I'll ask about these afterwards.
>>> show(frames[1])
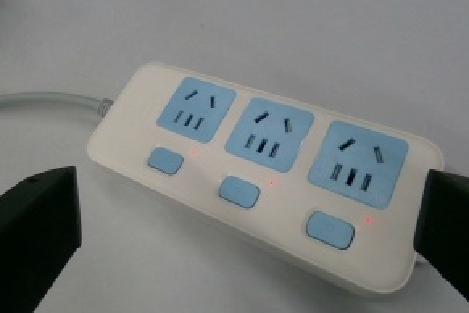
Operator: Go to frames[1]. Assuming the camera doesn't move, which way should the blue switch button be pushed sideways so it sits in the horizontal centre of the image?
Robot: left
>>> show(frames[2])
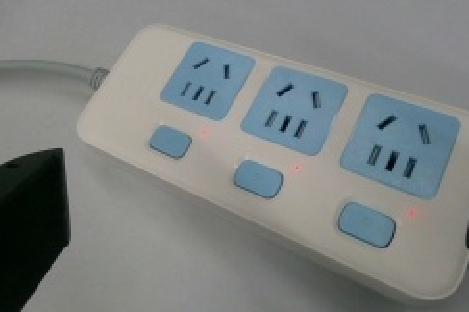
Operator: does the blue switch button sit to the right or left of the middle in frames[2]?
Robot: right
